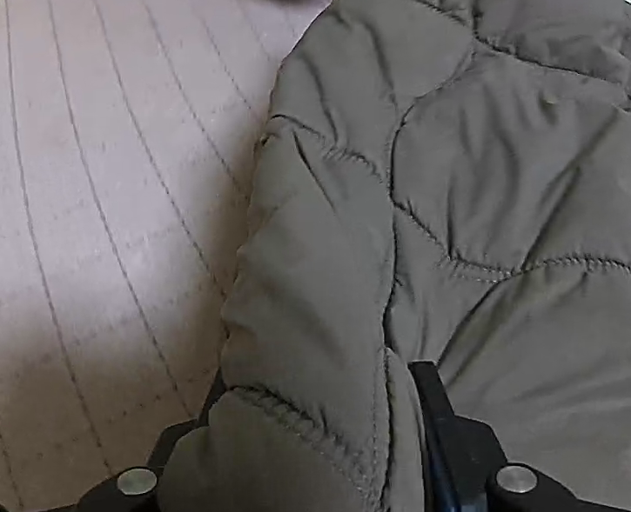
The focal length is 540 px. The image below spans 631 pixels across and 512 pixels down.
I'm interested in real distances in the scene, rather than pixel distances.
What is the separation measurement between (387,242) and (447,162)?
39mm

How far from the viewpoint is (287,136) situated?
14.4cm

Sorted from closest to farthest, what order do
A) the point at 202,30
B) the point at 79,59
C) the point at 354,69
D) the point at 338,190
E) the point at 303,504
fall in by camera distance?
1. the point at 303,504
2. the point at 338,190
3. the point at 354,69
4. the point at 79,59
5. the point at 202,30

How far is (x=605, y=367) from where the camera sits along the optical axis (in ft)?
0.422

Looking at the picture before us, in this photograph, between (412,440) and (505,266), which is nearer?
(412,440)

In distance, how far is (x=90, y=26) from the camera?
33.5cm

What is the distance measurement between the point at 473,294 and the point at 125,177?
0.601 feet

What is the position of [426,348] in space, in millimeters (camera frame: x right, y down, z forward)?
(29, 24, 134)

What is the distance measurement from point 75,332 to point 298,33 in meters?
0.282

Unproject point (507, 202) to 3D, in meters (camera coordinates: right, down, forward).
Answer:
(0.058, -0.016, 0.154)

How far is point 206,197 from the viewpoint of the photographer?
9.96 inches

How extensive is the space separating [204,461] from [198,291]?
143 millimetres

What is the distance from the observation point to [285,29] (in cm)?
37.5

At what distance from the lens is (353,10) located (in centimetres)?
17.9

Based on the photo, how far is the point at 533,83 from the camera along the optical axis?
0.574 feet

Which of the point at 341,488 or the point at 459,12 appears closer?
the point at 341,488

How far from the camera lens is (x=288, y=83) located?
16.0cm

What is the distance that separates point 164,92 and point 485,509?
292 millimetres

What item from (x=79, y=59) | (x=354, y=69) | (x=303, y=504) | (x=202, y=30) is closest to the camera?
(x=303, y=504)

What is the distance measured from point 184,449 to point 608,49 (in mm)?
209

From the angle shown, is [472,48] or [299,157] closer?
[299,157]

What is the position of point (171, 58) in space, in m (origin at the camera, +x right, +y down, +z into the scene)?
(-0.094, -0.127, 0.323)

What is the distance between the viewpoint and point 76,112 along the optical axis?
11.01 inches
